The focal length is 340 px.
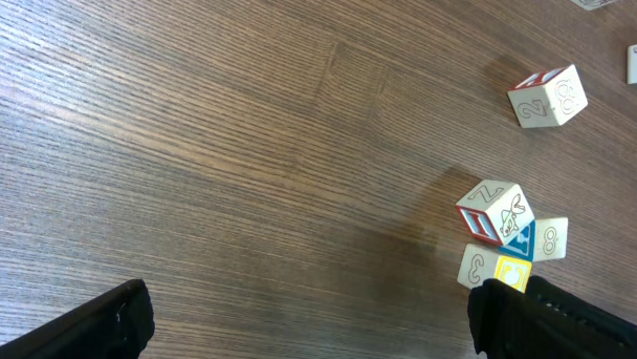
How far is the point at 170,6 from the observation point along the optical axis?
0.173 meters

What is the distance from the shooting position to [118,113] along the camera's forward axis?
17.0 cm

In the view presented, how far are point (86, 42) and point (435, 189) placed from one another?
0.218m

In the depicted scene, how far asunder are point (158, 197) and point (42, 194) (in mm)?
52

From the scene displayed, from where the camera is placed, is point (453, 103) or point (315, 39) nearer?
point (315, 39)

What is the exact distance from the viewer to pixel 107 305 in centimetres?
7.7

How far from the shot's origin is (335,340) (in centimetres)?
21.9

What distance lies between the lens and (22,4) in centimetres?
15.5

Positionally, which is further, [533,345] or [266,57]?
[266,57]

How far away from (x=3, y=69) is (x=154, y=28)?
69mm

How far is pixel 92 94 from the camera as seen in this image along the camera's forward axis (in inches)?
6.55

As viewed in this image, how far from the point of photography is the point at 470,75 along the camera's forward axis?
23.3 cm

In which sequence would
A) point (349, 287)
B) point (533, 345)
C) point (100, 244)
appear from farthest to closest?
1. point (349, 287)
2. point (100, 244)
3. point (533, 345)

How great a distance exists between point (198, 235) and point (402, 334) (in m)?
0.153

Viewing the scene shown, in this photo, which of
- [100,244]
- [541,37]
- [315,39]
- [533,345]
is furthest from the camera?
[541,37]

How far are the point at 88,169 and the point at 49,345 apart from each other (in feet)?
0.432

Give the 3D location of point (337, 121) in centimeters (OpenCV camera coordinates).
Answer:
(1.2, -3.5, 20.7)

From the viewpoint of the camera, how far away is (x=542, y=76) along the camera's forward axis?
9.13 inches

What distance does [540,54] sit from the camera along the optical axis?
9.83 inches

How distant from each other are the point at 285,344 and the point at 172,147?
135 millimetres

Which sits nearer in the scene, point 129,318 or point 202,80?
point 129,318

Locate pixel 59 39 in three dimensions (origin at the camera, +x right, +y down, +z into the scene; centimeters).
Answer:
(-12.4, -6.7, 16.0)

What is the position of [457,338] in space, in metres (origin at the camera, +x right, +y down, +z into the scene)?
(0.102, 0.117, 0.250)
